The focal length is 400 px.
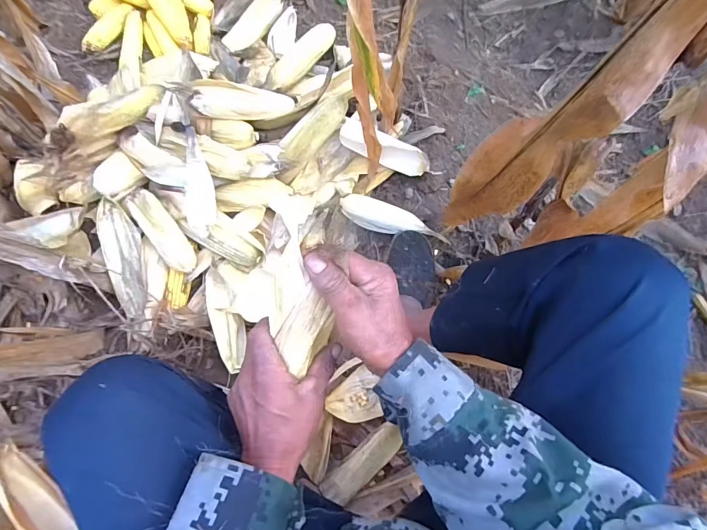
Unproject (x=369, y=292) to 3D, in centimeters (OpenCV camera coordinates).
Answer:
(1.4, 2.4, 35.1)

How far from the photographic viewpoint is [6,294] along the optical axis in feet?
2.75

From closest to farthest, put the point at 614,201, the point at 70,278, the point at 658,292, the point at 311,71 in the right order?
the point at 658,292 → the point at 614,201 → the point at 70,278 → the point at 311,71

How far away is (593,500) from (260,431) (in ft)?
0.93

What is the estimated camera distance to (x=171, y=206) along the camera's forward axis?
835 mm

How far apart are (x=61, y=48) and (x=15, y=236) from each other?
675mm

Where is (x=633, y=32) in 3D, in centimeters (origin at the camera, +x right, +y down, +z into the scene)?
(23.0, -19.0, 32.8)

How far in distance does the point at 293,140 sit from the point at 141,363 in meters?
0.59

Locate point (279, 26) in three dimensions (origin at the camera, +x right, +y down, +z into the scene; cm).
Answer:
(-19.6, -62.9, 105.5)

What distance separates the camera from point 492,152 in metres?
0.54

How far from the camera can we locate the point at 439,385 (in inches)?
13.38

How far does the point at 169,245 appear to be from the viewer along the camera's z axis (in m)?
0.79

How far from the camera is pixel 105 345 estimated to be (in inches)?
30.38

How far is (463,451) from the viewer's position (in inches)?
12.83

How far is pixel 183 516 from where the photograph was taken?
0.32 m

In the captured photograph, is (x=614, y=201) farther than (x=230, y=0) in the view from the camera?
No

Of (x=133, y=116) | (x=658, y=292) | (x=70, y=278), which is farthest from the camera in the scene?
(x=133, y=116)

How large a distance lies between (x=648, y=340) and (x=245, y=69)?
2.922ft

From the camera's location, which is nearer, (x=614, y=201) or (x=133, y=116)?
(x=614, y=201)

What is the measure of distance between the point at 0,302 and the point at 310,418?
82.5 centimetres

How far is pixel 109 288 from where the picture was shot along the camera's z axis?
2.558 ft

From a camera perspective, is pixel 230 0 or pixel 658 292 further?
pixel 230 0

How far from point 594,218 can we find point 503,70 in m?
0.76
